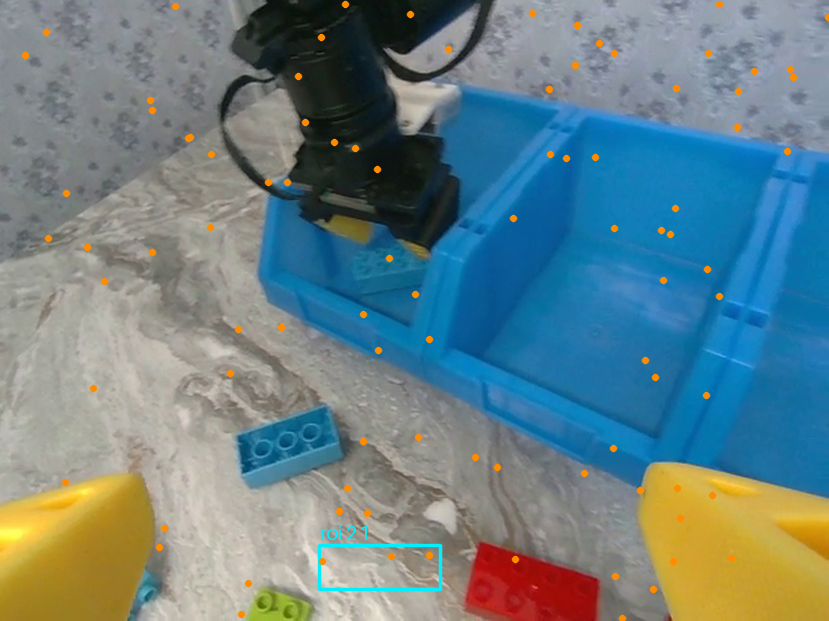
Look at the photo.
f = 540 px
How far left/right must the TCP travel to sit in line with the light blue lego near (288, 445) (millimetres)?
Left 66 millimetres.
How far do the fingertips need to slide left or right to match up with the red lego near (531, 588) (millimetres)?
Right 72 millimetres.
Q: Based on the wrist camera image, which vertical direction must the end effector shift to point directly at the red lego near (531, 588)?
Down.
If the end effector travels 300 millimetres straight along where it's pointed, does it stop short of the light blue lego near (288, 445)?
No.
